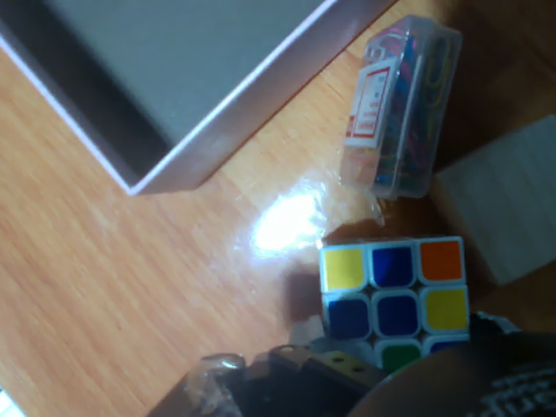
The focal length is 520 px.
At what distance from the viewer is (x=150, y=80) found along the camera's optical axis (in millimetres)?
262

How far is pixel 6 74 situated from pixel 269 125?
137mm

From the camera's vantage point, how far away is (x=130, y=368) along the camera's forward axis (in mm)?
274

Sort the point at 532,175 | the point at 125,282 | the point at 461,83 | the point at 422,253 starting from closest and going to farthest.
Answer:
the point at 422,253 → the point at 532,175 → the point at 461,83 → the point at 125,282

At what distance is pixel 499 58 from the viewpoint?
24.1 centimetres

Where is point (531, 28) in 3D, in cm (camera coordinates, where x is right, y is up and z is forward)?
(11.7, 8.3, 23.9)

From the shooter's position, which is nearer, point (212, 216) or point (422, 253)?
point (422, 253)

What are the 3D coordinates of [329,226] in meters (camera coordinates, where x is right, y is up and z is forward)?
(0.025, -0.009, 0.257)

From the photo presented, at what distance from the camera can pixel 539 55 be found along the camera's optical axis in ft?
0.784

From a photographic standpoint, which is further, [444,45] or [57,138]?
[57,138]

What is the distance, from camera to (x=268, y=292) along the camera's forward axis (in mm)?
262

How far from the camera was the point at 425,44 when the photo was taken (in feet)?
0.649

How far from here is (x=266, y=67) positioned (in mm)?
184

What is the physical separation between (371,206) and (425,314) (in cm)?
9.4

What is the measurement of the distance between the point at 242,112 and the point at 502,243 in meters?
0.114

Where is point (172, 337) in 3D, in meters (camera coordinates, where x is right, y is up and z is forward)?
(-0.054, -0.066, 0.270)

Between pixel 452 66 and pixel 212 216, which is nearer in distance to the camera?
pixel 452 66

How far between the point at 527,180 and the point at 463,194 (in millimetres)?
25

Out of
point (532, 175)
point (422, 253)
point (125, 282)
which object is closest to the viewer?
point (422, 253)

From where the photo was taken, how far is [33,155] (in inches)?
10.85

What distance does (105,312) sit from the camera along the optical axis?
0.900 feet

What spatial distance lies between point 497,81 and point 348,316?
0.474 ft

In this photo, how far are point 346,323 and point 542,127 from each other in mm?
108
